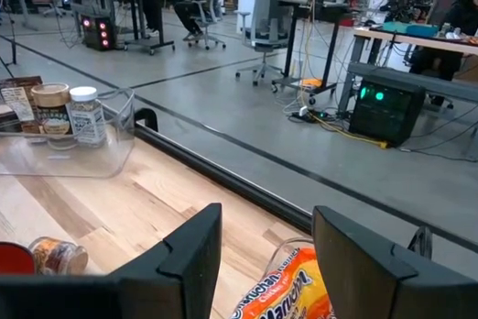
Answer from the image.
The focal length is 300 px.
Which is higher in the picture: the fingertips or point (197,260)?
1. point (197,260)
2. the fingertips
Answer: 2
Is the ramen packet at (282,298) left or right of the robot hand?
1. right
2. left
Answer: 1
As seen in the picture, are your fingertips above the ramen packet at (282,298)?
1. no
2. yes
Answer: 2
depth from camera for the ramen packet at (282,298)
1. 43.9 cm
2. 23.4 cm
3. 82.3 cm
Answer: 2
